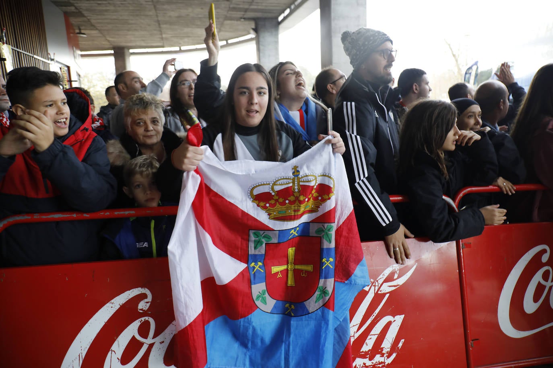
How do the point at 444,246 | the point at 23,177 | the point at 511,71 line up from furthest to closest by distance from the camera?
the point at 511,71, the point at 444,246, the point at 23,177

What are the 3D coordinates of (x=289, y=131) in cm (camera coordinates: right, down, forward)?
(9, -35, 259)

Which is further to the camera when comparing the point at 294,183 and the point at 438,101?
the point at 438,101

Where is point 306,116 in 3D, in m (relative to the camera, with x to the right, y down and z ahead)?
(0.29, -0.64, 3.61)

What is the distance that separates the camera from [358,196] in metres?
2.45

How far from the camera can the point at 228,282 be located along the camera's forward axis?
6.93 ft

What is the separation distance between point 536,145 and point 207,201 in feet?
8.23

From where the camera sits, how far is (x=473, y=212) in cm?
257

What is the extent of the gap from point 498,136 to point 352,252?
159 cm

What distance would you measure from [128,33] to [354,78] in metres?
19.4

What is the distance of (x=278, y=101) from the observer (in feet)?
11.6

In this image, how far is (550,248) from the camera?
277cm

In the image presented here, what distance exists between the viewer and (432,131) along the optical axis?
260cm

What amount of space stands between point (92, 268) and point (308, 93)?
2378 mm

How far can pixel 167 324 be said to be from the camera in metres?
2.29

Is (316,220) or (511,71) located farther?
(511,71)

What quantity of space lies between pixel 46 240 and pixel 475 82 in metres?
5.81

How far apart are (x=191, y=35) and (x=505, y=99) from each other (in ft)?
61.3

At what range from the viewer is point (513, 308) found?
271 cm

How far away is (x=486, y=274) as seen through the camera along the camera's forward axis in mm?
2662

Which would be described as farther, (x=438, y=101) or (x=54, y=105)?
(x=438, y=101)

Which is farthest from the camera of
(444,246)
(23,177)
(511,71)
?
(511,71)

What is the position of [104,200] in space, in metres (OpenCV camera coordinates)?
(-0.98, 0.10, 2.19)
